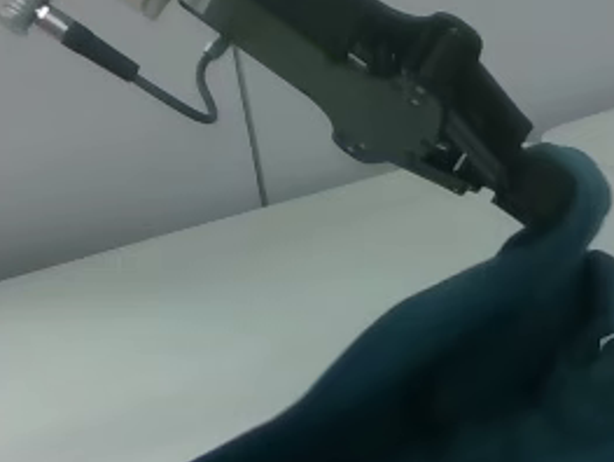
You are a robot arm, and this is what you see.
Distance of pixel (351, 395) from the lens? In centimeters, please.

51.8

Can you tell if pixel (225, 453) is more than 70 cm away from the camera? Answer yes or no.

no

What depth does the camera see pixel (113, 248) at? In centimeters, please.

87.7

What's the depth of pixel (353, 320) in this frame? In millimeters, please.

687

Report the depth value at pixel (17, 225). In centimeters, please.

85.5

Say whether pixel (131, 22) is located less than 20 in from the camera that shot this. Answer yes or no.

no

